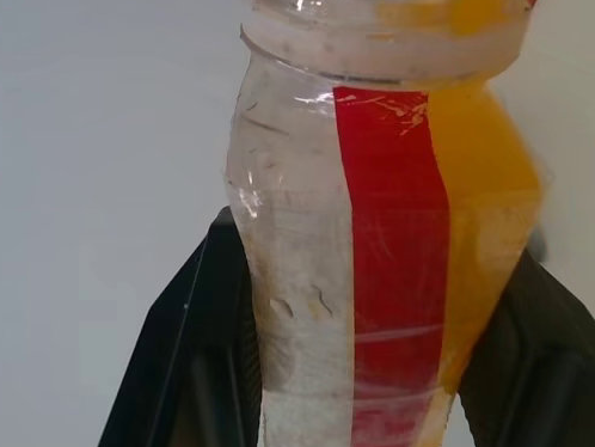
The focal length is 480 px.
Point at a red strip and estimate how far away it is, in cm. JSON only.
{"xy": [399, 202], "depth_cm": 6.1}
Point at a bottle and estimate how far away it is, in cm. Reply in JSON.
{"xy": [351, 220], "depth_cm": 6.1}
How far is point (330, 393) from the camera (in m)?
0.072
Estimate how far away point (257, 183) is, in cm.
6.9
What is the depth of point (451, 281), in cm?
6.2
